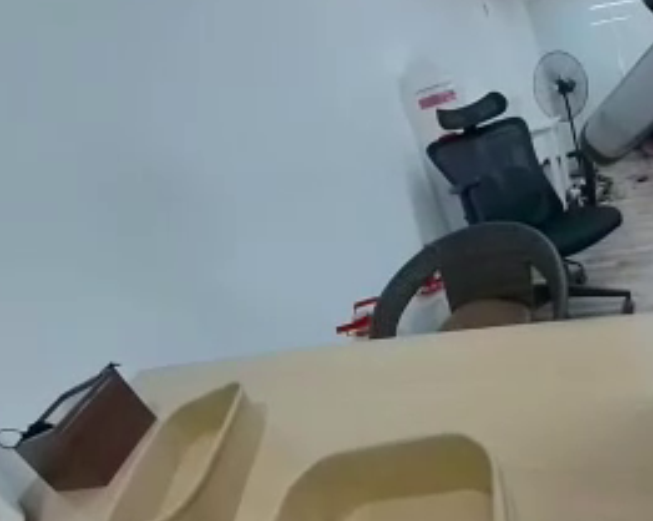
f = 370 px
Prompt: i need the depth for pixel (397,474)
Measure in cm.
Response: 16.2

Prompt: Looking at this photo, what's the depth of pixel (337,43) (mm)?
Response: 1664

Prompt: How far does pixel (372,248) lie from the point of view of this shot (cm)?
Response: 155.0

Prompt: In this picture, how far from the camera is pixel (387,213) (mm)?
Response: 1677

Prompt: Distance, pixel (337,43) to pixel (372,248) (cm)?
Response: 91.5

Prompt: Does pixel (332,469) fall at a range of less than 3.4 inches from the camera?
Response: no

